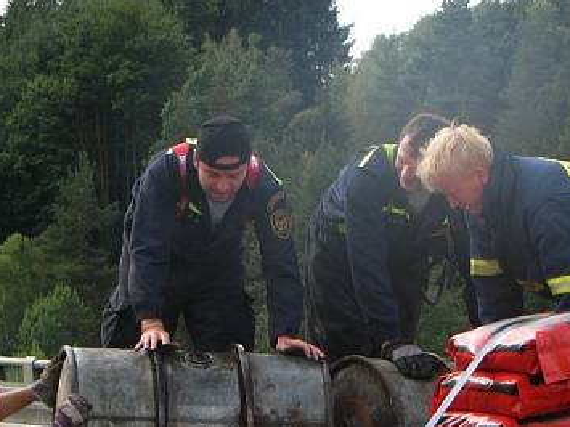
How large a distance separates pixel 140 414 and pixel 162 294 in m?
1.20

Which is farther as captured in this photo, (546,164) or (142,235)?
(142,235)

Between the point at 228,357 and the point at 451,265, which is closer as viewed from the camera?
the point at 228,357

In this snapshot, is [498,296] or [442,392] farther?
[498,296]

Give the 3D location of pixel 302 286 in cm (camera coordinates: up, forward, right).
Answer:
(-32, 864, 8)

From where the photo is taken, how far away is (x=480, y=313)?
734cm

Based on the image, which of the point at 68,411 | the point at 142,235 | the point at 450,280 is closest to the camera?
the point at 68,411

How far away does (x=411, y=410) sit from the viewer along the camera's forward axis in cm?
718

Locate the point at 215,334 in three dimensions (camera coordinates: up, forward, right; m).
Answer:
(-0.50, 8.32, -0.29)

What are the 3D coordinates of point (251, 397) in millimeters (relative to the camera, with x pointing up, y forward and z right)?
(-642, 6971, -118)

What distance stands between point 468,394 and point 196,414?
1.71m

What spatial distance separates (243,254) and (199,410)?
5.01ft

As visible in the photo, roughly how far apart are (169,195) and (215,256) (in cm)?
40

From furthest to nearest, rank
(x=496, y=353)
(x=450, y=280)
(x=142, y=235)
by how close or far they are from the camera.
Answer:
(x=450, y=280), (x=142, y=235), (x=496, y=353)

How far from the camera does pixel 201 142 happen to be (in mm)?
7714

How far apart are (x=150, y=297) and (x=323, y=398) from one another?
954mm

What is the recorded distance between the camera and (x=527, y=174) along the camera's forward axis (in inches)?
258

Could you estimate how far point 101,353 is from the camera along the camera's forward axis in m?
6.90

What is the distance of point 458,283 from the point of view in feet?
33.7

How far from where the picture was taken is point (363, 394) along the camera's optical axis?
7317 mm

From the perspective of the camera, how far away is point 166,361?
6929 millimetres

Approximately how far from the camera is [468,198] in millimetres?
6580

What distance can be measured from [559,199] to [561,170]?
170 mm
